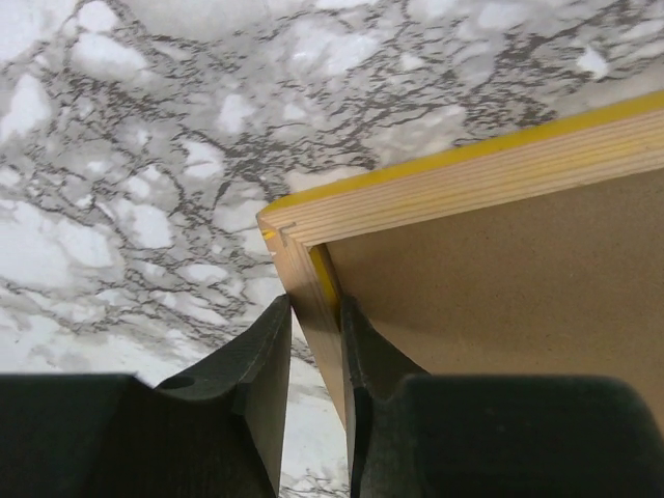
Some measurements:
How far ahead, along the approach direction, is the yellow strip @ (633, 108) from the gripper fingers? approx. 13 millimetres
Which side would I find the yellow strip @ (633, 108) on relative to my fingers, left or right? right
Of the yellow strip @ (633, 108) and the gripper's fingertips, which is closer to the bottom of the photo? the gripper's fingertips
